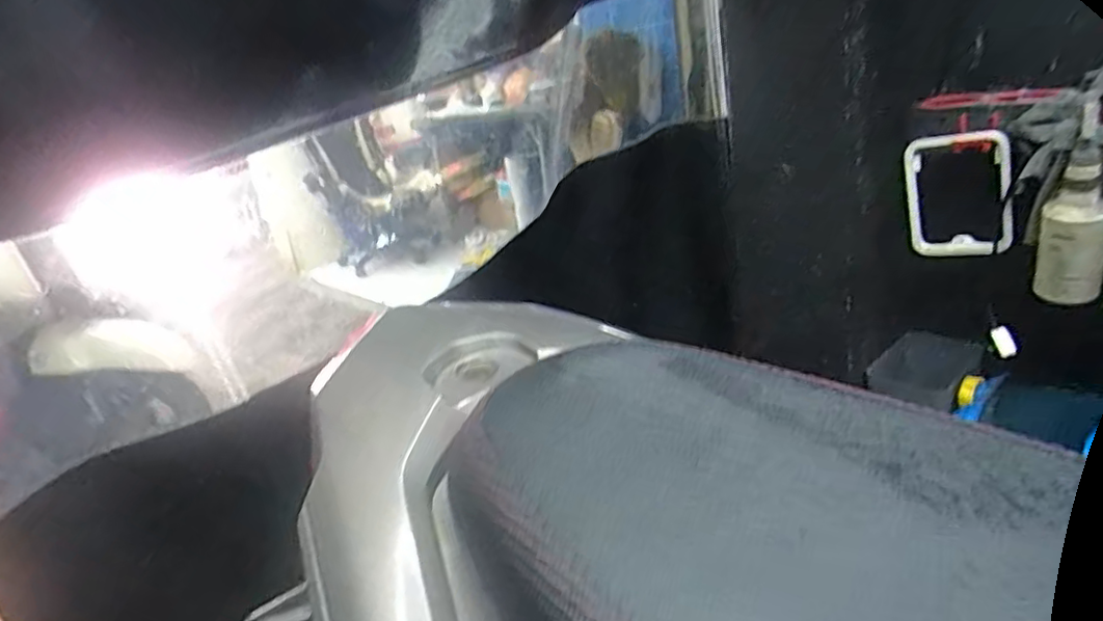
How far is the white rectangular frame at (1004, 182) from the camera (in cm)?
115.5
